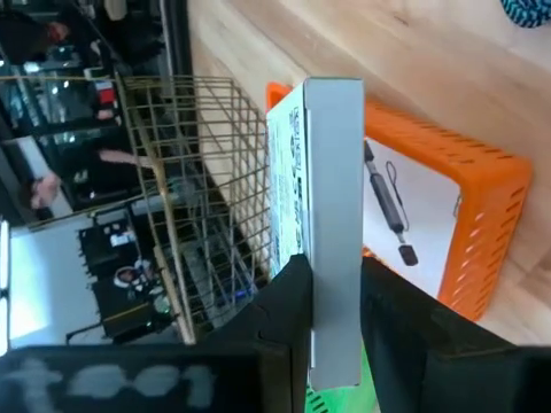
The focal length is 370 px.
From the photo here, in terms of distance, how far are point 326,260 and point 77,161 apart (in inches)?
194.87

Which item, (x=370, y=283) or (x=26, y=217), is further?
(x=26, y=217)

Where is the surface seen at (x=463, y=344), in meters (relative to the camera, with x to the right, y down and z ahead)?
(0.030, 0.022, 0.057)

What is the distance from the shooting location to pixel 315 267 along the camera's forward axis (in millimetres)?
91

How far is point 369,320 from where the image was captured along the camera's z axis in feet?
0.28

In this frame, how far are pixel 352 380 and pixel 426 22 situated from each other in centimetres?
16.3

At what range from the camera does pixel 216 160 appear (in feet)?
2.04

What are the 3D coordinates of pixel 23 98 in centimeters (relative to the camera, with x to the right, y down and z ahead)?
(-254.8, -110.0, 395.8)

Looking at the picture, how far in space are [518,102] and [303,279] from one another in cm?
12.1

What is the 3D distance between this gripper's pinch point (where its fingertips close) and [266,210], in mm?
341

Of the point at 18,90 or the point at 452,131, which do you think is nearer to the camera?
the point at 452,131

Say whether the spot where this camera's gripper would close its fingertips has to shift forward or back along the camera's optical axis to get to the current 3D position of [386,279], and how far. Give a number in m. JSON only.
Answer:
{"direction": "back", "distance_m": 0.022}

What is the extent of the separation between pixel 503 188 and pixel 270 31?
0.26 meters

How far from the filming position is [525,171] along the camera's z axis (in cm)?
13.6

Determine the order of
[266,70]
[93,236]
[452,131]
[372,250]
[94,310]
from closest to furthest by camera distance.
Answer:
[452,131] → [372,250] → [266,70] → [94,310] → [93,236]

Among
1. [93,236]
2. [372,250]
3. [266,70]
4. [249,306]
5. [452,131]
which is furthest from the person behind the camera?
[93,236]

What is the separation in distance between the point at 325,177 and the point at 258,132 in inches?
13.16

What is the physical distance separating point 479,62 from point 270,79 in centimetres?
22.6

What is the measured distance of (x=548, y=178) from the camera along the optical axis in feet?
0.45

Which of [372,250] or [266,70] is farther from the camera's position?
[266,70]

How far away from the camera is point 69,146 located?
4.34 metres

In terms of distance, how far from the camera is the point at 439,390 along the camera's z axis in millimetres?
54

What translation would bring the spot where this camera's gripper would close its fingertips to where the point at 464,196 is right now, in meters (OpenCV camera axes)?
(0.040, -0.023, 0.003)

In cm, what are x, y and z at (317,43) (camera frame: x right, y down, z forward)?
(3.0, -11.7, 26.4)

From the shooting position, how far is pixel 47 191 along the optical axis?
14.570ft

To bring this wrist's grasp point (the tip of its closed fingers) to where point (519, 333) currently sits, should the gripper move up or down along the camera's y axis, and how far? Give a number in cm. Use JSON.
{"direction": "down", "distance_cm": 4.1}

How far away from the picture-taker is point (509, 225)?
0.15 meters
